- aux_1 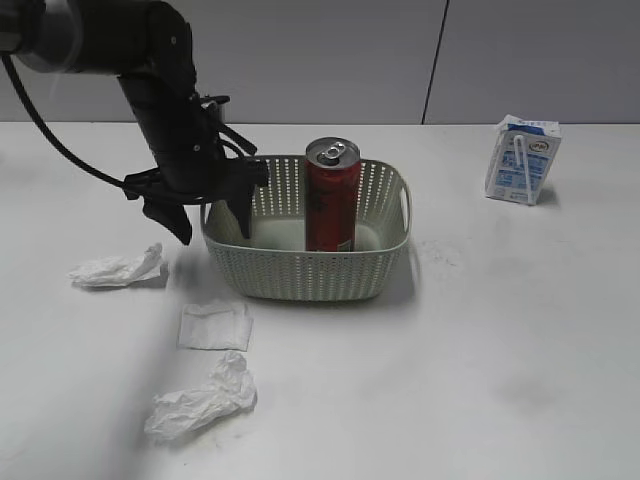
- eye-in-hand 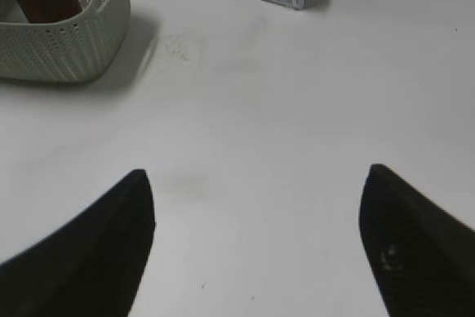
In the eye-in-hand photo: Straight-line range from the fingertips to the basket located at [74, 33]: 30.4 cm.
